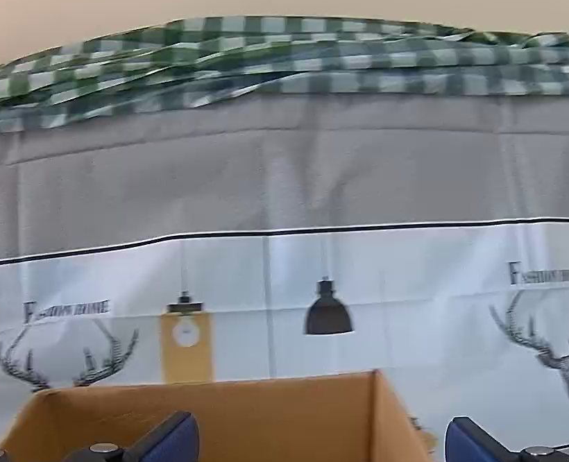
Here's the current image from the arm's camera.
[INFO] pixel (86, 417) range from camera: 38 centimetres
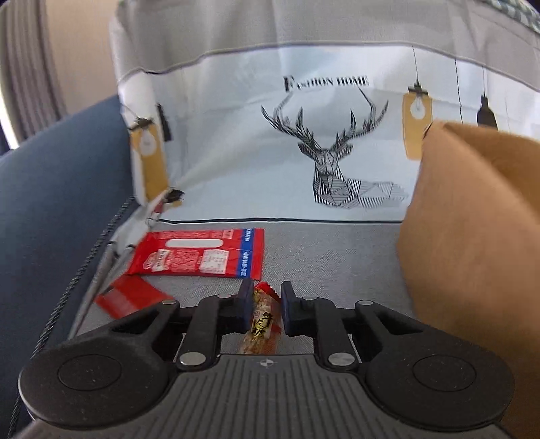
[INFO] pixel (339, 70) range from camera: 31 centimetres
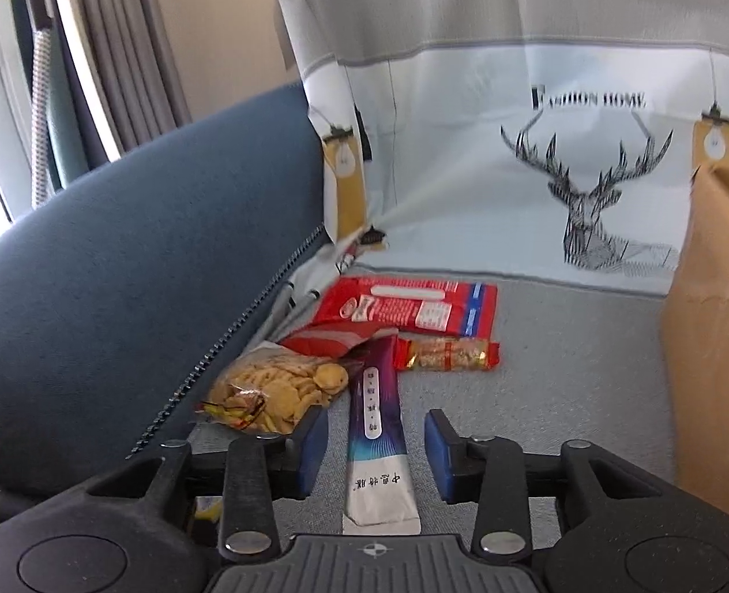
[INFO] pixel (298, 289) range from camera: 39 centimetres
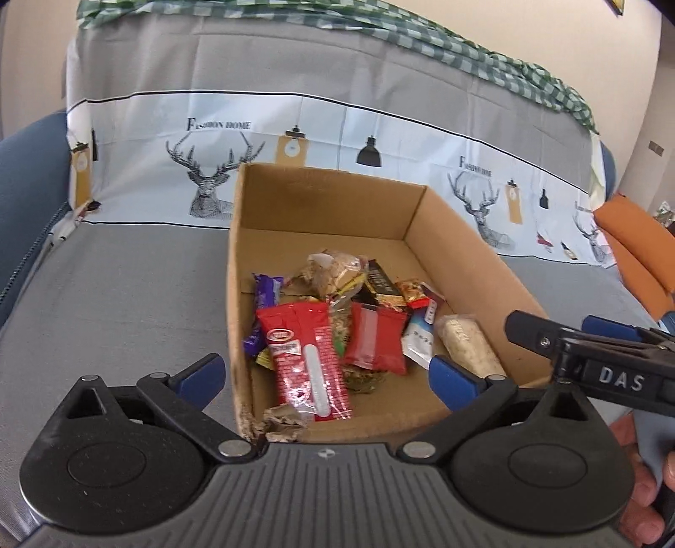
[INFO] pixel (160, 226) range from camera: 44 centimetres
